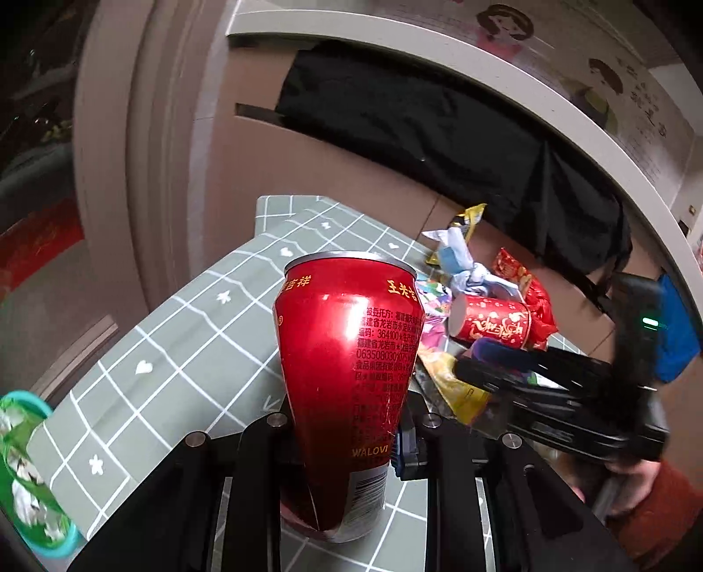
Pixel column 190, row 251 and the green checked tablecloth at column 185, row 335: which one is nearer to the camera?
The green checked tablecloth at column 185, row 335
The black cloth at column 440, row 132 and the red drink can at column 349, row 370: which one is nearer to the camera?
The red drink can
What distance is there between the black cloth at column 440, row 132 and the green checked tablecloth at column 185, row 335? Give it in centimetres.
39.8 centimetres
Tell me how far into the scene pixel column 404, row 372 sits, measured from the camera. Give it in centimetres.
7.9 centimetres
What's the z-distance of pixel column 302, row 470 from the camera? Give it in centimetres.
7.0 centimetres
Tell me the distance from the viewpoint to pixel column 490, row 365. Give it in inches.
6.8 inches
